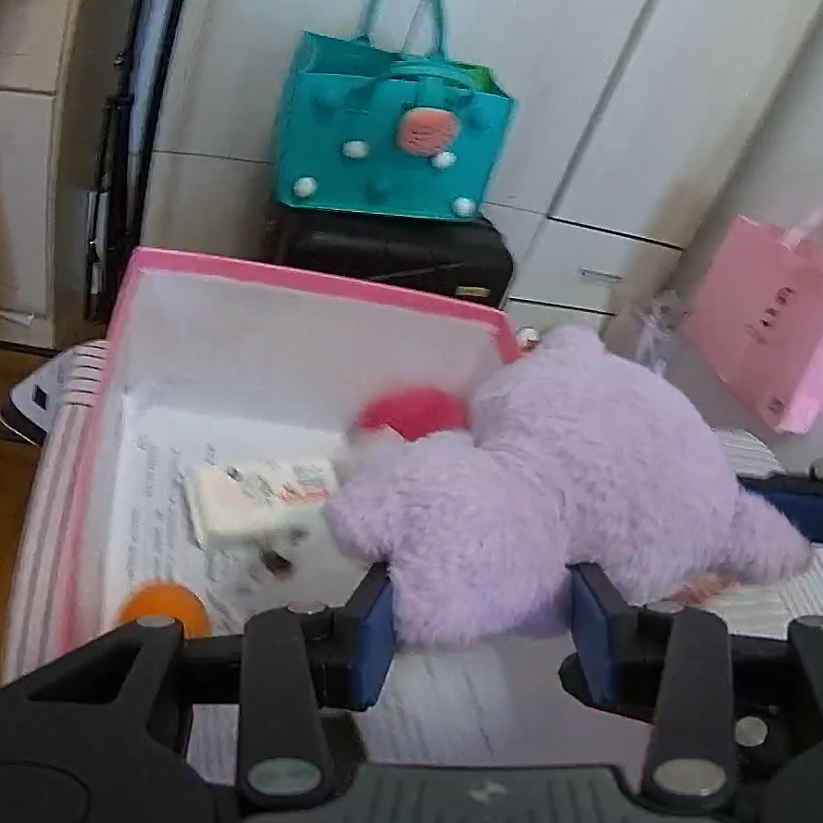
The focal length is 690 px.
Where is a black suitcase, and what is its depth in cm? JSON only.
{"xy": [391, 257], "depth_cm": 90.6}
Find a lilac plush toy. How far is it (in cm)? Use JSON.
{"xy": [554, 483], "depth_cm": 15.7}
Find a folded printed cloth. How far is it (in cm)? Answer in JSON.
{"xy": [257, 493], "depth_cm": 33.2}
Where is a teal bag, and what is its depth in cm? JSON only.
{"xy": [385, 132], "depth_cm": 81.7}
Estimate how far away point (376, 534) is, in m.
0.150
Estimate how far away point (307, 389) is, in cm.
38.5
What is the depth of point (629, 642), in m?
0.111
